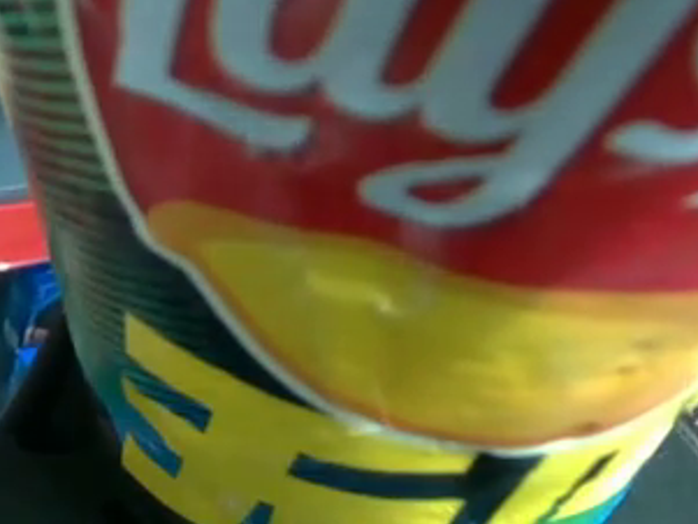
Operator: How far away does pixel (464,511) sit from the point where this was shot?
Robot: It's roughly 0.07 meters from the lens.
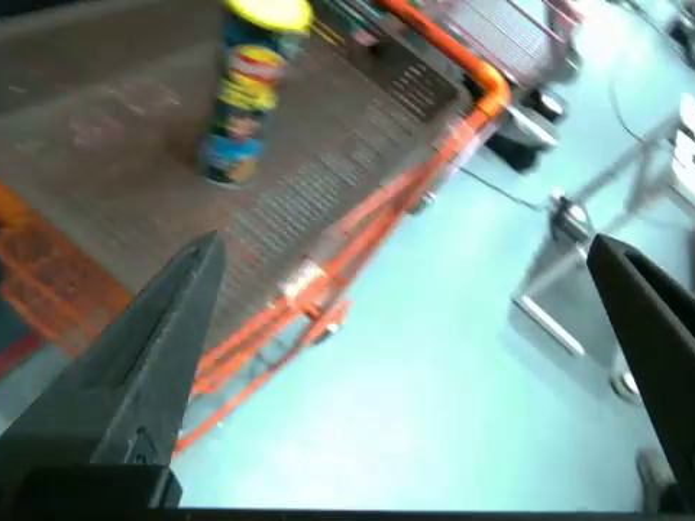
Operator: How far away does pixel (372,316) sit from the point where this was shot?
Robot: It's roughly 1.42 meters from the lens.
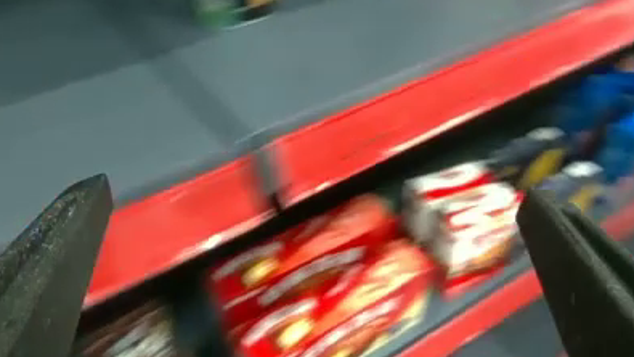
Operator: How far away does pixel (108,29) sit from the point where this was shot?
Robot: It's roughly 0.40 meters from the lens.
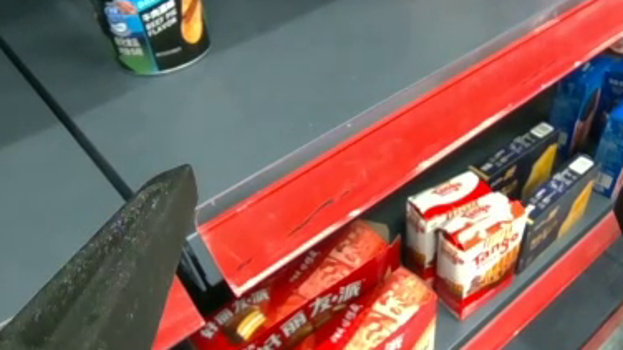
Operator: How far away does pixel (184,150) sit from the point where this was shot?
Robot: It's roughly 0.30 meters from the lens.
